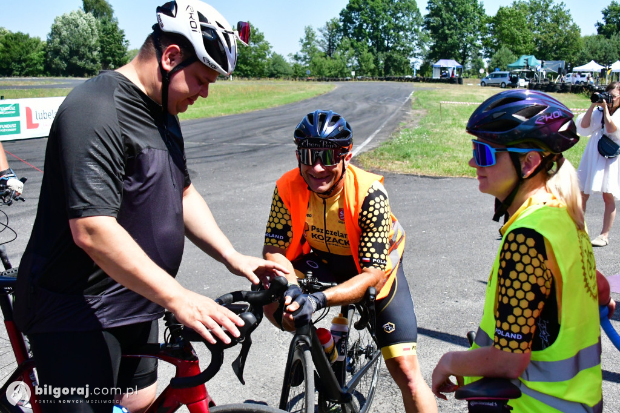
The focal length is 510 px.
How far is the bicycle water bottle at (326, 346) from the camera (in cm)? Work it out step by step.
Edges: (320, 327), (335, 360)
Physical size ~ 22.3 cm
Size in the image = sqrt((335 - 320)**2 + (360 - 327)**2) = 36 px
Depth = focal length * physical size / size in the image = 510 * 22.3 / 36 = 315.9 cm
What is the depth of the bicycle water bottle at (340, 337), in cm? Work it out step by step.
Edges: (339, 313), (339, 361)
Physical size ~ 31.3 cm
Size in the image = 361 - 313 = 48 px
Depth = focal length * physical size / size in the image = 510 * 31.3 / 48 = 332.6 cm
